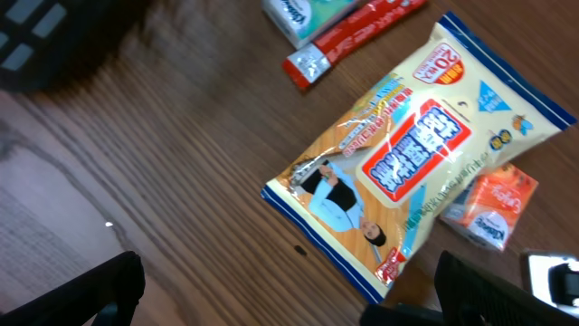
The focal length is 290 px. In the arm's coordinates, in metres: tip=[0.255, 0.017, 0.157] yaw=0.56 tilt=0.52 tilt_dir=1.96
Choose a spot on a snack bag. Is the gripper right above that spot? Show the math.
Snack bag: pixel (453, 114)
Where the gripper would land: (270, 211)
Error right in the image ~ 0.141 m
Error up in the image ~ 0.082 m
Image right, in the arm's axes = (cos(yaw), sin(yaw)) = (cos(0.56), sin(0.56)) = (0.847, 0.531)
Image up, in the arm's axes = (-sin(yaw), cos(yaw)) = (-0.531, 0.847)
Move = error right * image right + error up * image up = 0.141 * (0.847, 0.531) + 0.082 * (-0.531, 0.847) = (0.076, 0.144) m
New position = tip + move = (0.255, 0.017) + (0.076, 0.144) = (0.331, 0.161) m
Length of the move = sqrt(0.076**2 + 0.144**2) = 0.163 m
Lined up (within 0.02 m)? 0.163 >= 0.02, so no
